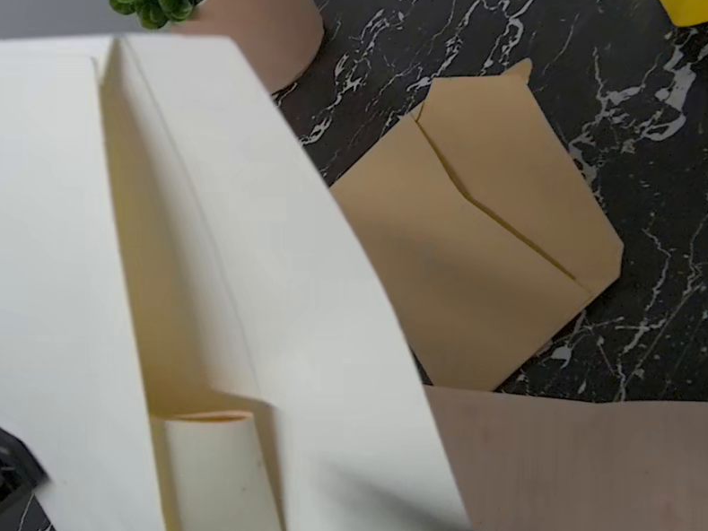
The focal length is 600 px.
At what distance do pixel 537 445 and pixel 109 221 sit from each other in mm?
255

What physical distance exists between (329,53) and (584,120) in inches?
11.91

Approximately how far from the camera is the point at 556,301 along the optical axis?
325 millimetres

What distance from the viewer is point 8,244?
0.116 metres

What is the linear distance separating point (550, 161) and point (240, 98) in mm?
296

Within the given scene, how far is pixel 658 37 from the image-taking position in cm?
36.8

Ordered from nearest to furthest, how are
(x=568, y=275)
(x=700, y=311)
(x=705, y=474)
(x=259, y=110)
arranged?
(x=259, y=110) → (x=705, y=474) → (x=700, y=311) → (x=568, y=275)

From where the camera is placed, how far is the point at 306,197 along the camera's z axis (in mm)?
80

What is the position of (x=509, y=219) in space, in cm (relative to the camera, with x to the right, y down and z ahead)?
(9.4, -2.7, 36.8)

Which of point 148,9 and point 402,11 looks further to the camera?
point 402,11

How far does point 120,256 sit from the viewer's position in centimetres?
9.9

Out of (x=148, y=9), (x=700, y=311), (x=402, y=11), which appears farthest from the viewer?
(x=402, y=11)

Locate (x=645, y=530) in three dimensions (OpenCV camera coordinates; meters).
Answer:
(0.120, 0.101, 0.257)

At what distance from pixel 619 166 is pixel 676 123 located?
3.7 cm

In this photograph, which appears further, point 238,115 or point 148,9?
point 148,9

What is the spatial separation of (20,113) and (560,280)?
0.288 m

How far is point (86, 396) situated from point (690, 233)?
28.6 centimetres

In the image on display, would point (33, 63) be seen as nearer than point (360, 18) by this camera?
Yes

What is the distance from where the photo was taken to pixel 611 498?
0.269m

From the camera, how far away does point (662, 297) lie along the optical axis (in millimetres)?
296

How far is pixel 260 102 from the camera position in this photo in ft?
0.247

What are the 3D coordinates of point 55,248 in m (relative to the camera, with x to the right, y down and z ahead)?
(-0.054, -0.003, 0.108)

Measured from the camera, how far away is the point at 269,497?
11.9 centimetres
